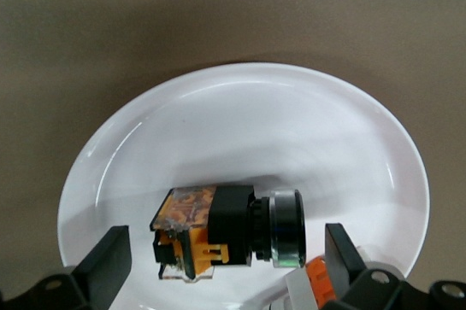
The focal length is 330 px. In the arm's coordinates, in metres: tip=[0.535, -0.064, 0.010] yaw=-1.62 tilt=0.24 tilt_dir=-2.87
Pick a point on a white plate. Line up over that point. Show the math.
White plate: at (268, 125)
Spot straight below the gripper: (227, 230)
Gap right in the image ~ 0.023 m
Gap up in the image ~ 0.048 m
Image right, in the arm's axes = (cos(yaw), sin(yaw)) = (cos(-1.62), sin(-1.62)) = (-0.049, -0.999)
Image up, in the arm's axes = (-sin(yaw), cos(yaw)) = (0.999, -0.049)
Move = gap right * image right + gap up * image up = 0.023 * (-0.049, -0.999) + 0.048 * (0.999, -0.049) = (0.047, -0.025) m
Target = tip + move = (0.535, -0.064) + (0.047, -0.025) = (0.582, -0.089) m
Length of the move = sqrt(0.047**2 + (-0.025)**2) = 0.053 m
Lined up before moving (within 0.02 m)? 0.053 >= 0.02, so no
